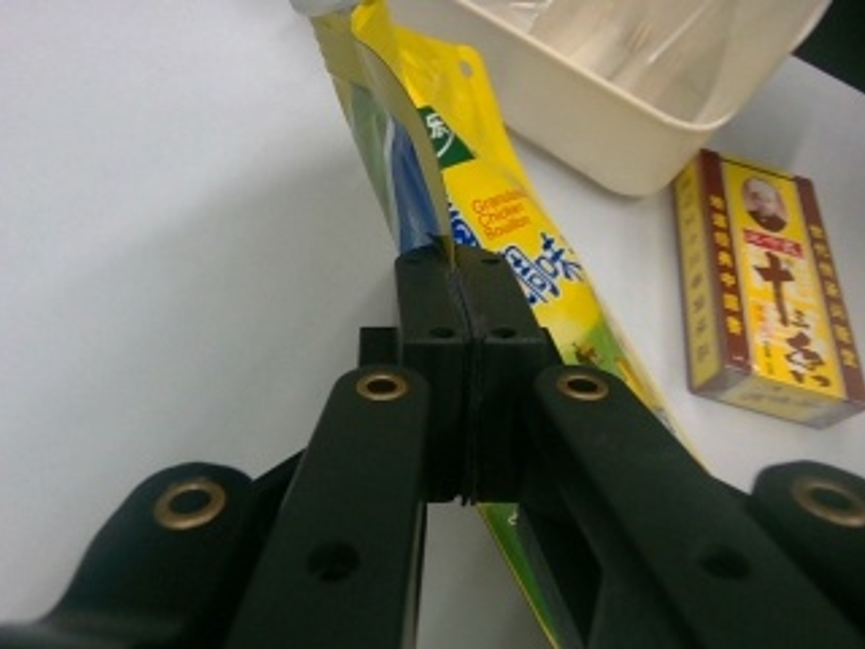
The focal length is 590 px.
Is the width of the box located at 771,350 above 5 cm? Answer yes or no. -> Yes.
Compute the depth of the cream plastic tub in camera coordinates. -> 23.1 cm.
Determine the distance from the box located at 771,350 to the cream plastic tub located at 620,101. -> 11.2 cm.
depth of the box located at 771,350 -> 21.8 cm.
